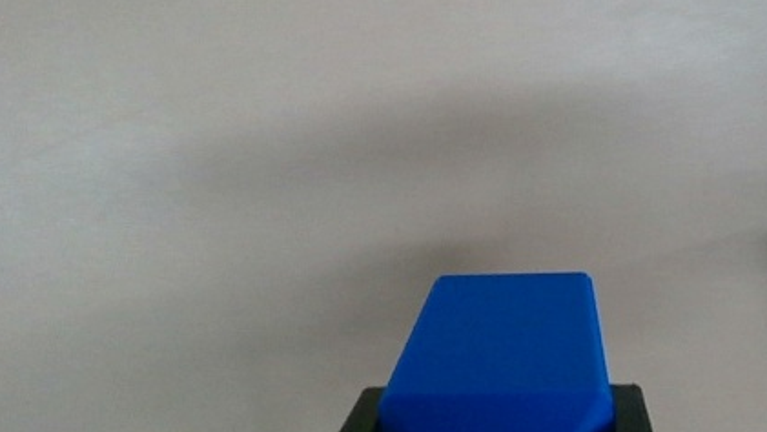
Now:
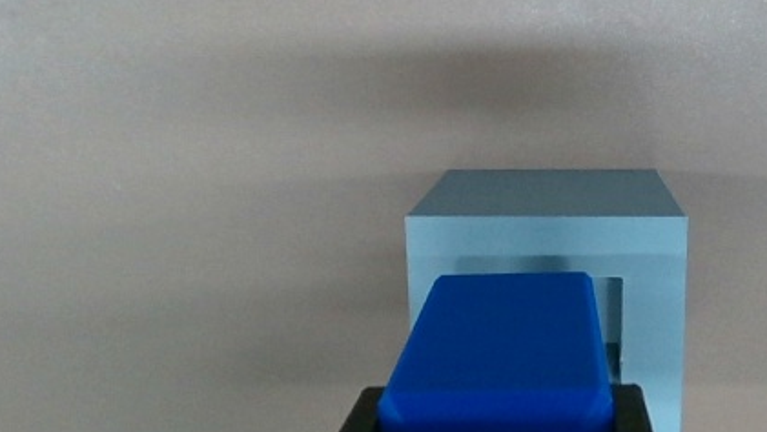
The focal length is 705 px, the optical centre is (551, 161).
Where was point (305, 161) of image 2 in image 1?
[673, 233]
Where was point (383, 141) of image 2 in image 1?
[742, 201]
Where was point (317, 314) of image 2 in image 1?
[701, 372]
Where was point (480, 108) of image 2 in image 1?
out of view
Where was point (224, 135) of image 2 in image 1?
[596, 224]
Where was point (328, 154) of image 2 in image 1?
[694, 222]
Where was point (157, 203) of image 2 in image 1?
hidden
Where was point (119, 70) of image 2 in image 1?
[492, 183]
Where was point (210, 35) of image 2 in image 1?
[572, 136]
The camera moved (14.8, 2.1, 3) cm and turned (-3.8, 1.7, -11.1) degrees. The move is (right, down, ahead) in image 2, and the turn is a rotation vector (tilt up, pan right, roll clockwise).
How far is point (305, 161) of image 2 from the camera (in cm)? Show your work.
Same point in image 1: (673, 233)
Lens distortion: small
Without the rotation = (673, 233) rotated by (3.8, -1.7, 11.1) degrees = (640, 206)
Disparity in x = 640 − 305 = 335 px
Pixels from centre = 640 − 551 = 89 px
Depth = (focal length × move right − pixels from centre × move ahead) ÷ disparity = (705 × 14.8 − 89 × 3) ÷ 335 = (10434 − 267) ÷ 335 = 10167 ÷ 335 = 30.3 cm
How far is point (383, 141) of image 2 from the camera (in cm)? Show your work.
Same point in image 1: (742, 201)
Lens distortion: small
Without the rotation = (742, 201) rotated by (3.8, -1.7, 11.1) degrees = (713, 188)
Disparity in x = 713 − 383 = 330 px
Pixels from centre = 713 − 551 = 162 px
Depth = (focal length × move right − pixels from centre × move ahead) ÷ disparity = (705 × 14.8 − 162 × 3) ÷ 330 = (10434 − 486) ÷ 330 = 9948 ÷ 330 = 30.1 cm
